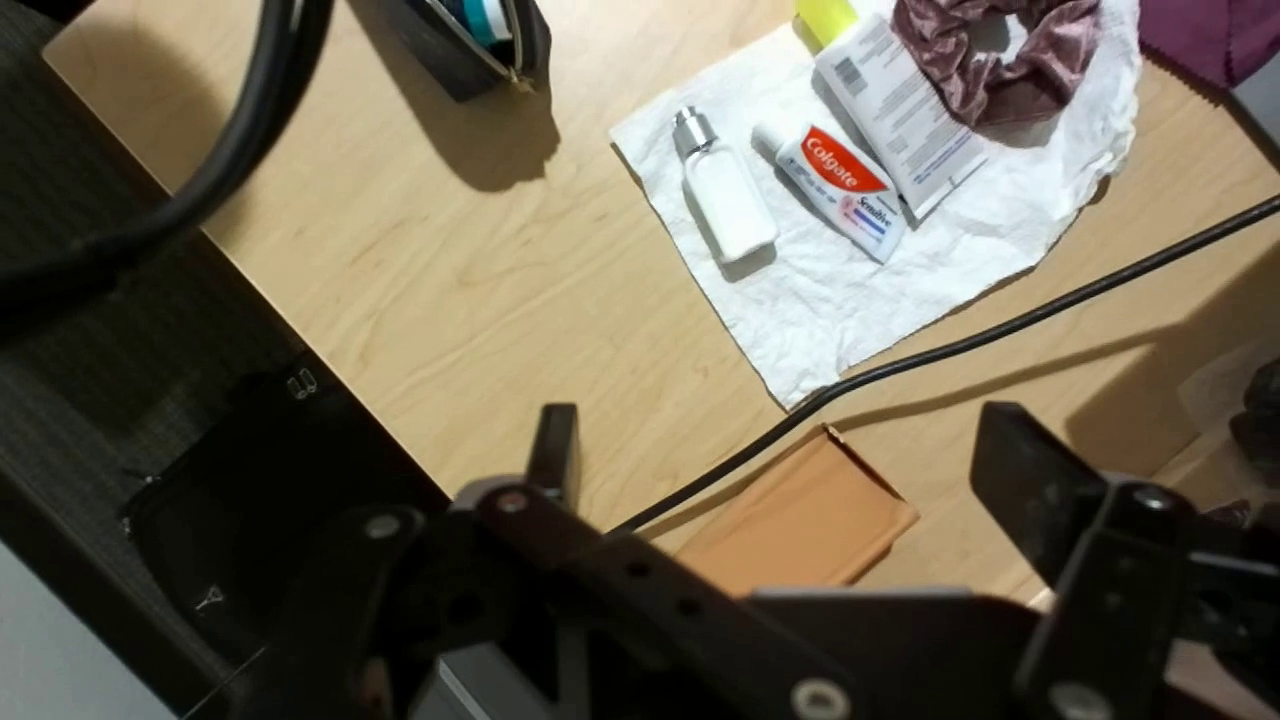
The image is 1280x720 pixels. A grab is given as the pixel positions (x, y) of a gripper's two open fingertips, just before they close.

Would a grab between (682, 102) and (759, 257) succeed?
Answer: Yes

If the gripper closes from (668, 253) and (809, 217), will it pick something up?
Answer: Yes

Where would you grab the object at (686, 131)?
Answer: [[670, 207], [760, 161]]

